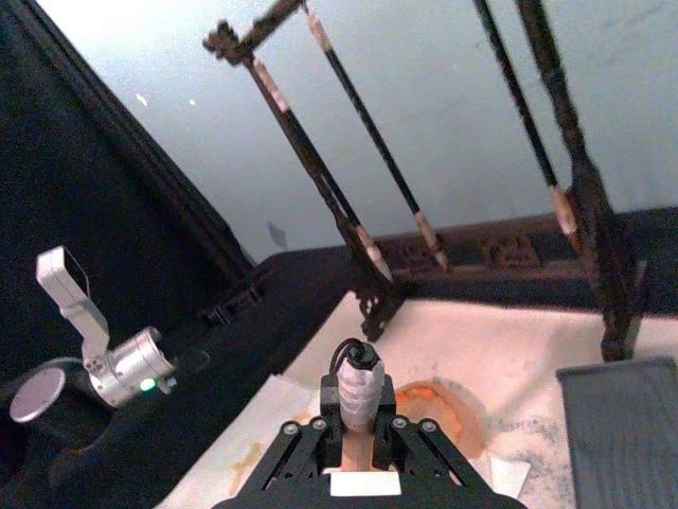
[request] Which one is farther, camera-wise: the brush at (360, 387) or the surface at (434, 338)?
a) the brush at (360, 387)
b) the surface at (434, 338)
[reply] b
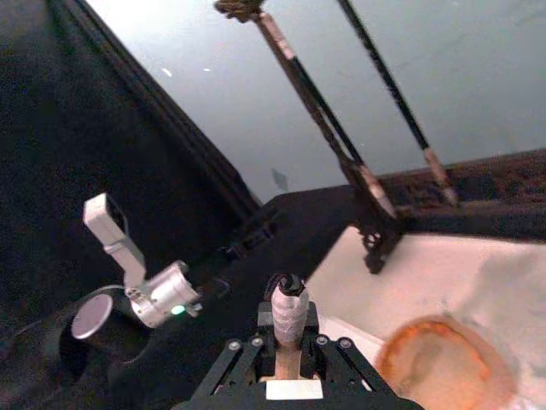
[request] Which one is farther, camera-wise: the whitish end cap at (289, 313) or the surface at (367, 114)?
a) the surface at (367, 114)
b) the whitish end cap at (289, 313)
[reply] a
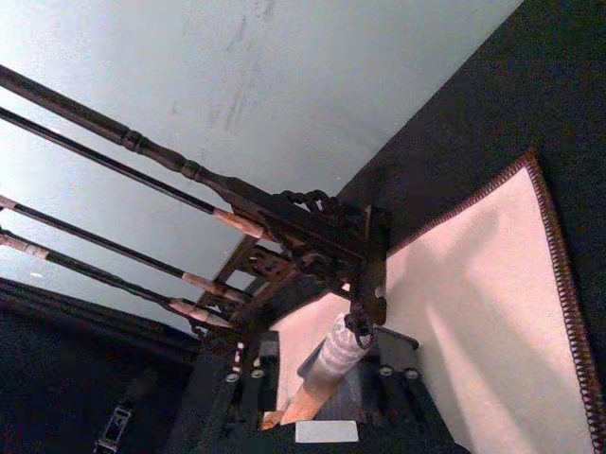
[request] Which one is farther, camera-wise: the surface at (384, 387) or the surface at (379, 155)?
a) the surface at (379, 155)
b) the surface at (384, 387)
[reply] a
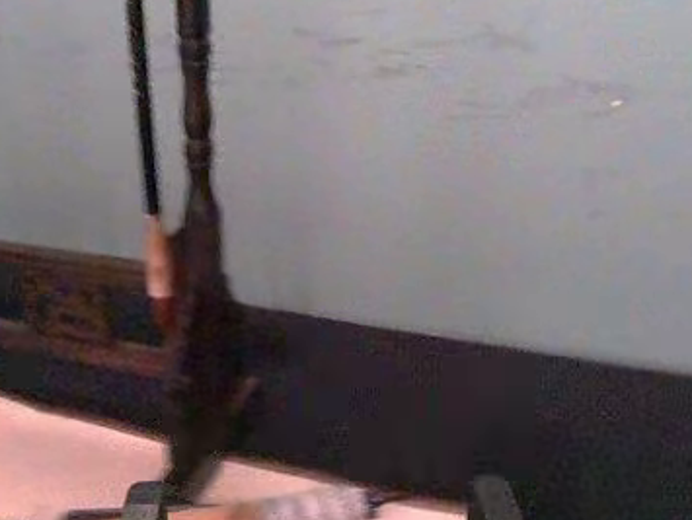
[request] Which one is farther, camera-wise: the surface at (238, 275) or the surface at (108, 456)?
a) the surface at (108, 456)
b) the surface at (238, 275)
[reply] b
